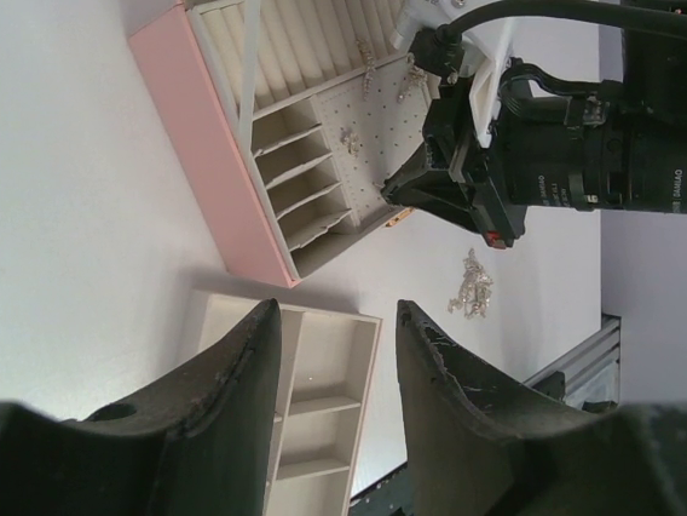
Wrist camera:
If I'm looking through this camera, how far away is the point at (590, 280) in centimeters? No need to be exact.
80
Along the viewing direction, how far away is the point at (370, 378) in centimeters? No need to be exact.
45
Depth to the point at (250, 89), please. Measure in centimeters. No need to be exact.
30
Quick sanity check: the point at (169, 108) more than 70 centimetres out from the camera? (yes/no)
No.
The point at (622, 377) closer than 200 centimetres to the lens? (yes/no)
Yes.
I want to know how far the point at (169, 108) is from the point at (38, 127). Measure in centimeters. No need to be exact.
7
